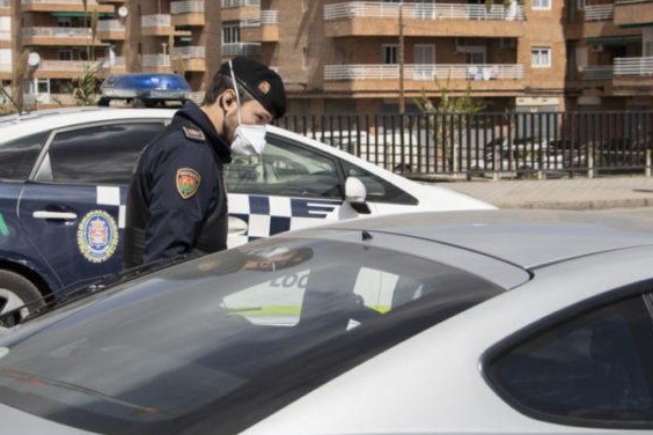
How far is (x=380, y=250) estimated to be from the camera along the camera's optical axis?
306 centimetres

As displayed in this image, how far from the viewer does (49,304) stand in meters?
3.69

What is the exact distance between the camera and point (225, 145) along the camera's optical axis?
454cm

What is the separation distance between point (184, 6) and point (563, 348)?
7479cm

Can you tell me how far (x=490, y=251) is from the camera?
2.92 metres

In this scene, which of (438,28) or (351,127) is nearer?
(351,127)

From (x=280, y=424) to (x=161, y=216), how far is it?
6.92 ft

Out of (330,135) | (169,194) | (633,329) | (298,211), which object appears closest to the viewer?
(633,329)

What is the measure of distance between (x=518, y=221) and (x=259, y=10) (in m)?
65.1

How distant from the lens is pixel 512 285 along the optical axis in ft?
8.68

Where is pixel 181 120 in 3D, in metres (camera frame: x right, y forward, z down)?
(-0.55, 4.45, -0.37)

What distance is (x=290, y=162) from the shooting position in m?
7.31

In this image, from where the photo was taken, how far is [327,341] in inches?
99.8

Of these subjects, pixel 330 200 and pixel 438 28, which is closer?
pixel 330 200

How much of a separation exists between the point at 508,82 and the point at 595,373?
196 ft

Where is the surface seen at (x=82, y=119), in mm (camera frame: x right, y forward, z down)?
(-1483, 7156, -594)

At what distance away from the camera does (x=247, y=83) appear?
15.1ft

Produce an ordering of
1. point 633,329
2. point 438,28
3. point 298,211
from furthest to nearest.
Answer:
point 438,28
point 298,211
point 633,329

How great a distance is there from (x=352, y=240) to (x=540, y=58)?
6258cm

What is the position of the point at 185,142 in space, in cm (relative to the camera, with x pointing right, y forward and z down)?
(-52, 434, -28)

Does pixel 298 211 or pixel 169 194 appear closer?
pixel 169 194

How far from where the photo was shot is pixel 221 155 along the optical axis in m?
4.54

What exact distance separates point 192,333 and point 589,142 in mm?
22008
